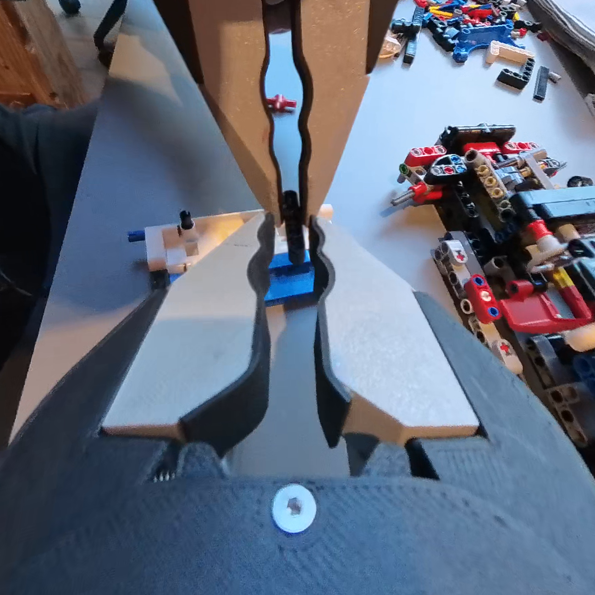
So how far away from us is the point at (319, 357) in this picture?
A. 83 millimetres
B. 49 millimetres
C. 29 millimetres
A.
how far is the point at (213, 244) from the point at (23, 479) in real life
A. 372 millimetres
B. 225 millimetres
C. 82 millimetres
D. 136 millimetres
D.
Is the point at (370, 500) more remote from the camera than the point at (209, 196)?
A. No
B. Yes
A.
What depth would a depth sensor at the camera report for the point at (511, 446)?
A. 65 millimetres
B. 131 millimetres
A.
